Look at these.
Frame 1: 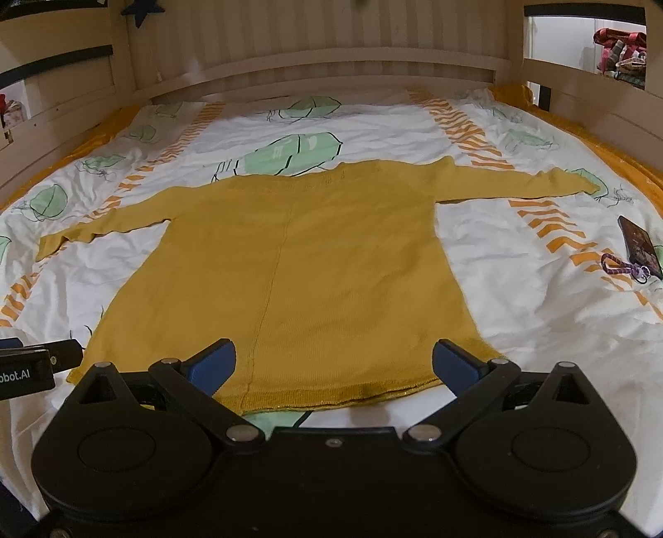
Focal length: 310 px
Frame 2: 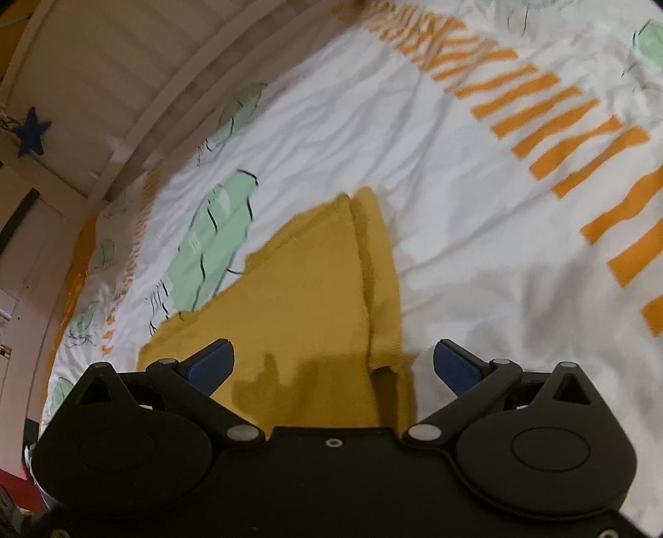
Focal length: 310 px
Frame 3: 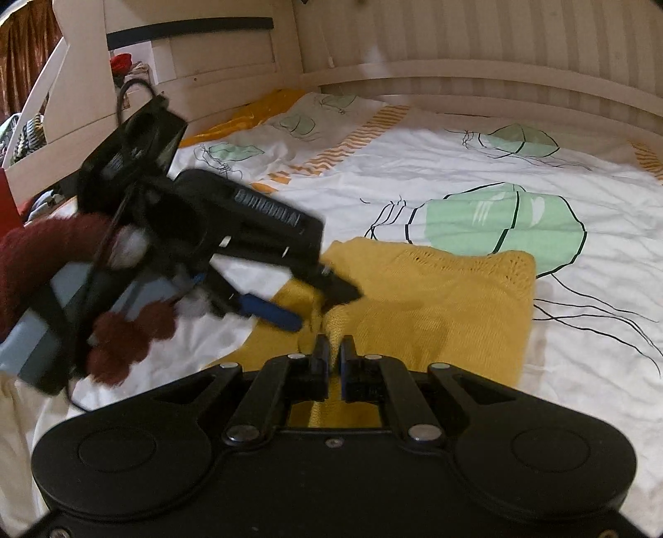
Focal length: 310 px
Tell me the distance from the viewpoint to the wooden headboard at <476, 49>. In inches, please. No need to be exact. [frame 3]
around 31 in
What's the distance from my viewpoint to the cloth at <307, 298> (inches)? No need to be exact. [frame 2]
around 9 in
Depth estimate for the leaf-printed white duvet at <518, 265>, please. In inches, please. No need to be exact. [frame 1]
around 12 in
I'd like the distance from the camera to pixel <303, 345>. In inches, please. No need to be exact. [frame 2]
around 8 in
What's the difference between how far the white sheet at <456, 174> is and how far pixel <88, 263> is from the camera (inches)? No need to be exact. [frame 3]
around 15 in
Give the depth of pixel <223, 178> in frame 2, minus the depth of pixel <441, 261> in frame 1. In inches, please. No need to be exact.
8 in
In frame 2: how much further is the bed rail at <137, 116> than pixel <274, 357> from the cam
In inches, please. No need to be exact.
around 27 in
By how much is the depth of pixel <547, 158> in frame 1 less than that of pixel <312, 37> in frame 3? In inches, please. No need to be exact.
21 in
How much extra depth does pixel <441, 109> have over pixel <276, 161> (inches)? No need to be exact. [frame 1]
around 9 in
